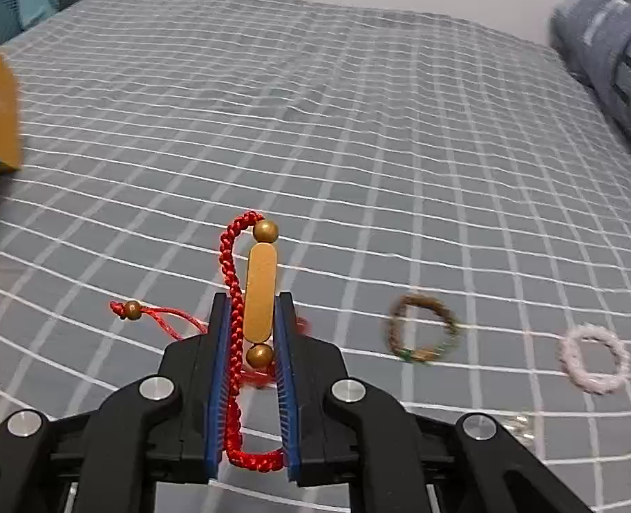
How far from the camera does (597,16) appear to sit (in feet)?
2.259

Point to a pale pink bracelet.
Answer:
(595, 359)

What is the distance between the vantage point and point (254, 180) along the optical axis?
0.443m

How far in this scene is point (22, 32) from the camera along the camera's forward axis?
0.857 meters

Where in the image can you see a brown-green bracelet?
(424,330)

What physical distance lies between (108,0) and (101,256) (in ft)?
3.479

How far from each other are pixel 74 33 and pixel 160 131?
61.9 centimetres

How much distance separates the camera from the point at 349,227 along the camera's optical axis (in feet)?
1.299

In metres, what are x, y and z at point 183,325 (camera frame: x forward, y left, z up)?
(0.282, 0.090, -0.050)

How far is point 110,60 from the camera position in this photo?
72.1cm

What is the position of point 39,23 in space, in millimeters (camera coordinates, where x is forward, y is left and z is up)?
(844, 736, 618)

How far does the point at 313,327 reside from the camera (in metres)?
0.299

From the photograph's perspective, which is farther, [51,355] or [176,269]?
[176,269]

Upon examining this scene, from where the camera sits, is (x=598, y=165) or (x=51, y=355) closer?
(x=51, y=355)

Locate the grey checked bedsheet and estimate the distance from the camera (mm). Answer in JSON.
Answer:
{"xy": [315, 113], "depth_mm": 599}

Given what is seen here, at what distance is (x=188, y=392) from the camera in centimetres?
7.9

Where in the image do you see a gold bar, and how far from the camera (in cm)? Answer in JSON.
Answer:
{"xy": [261, 299], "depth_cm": 11.8}

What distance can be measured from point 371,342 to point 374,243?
0.113m

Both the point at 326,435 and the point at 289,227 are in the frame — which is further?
the point at 289,227

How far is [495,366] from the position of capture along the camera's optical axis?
0.928ft

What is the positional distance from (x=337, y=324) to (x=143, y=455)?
24.5 centimetres
